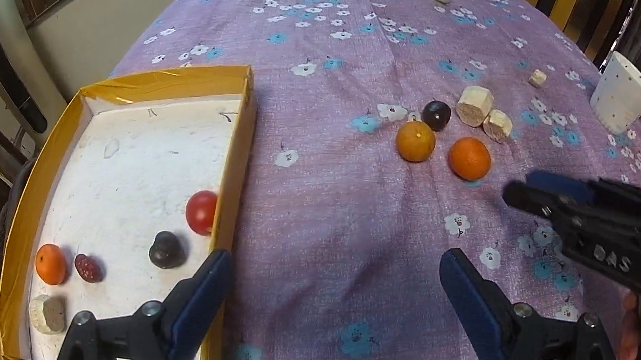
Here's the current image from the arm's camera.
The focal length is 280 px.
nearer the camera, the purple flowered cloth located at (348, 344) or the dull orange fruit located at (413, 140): the purple flowered cloth
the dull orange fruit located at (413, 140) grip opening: 3.1 centimeters
